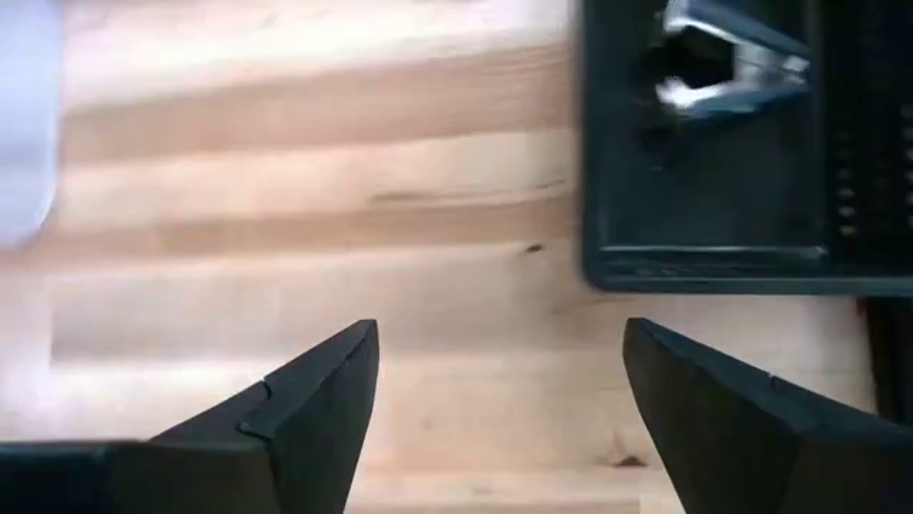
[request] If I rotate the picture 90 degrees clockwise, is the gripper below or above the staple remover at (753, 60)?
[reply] Above.
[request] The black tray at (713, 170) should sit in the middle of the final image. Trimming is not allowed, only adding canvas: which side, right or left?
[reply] Right.
